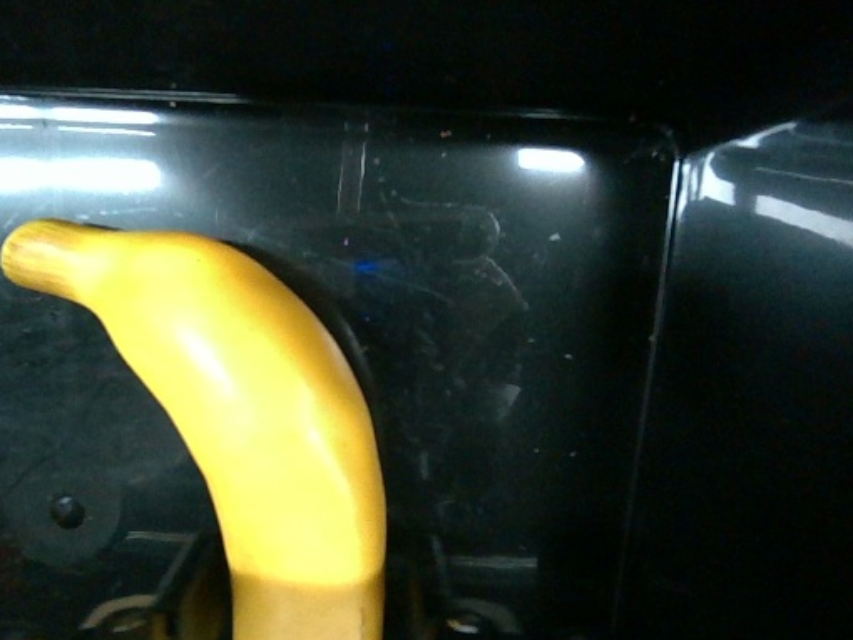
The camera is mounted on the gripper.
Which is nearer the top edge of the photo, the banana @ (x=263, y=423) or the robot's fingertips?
the banana @ (x=263, y=423)
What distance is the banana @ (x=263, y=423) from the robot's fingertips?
6.1 centimeters
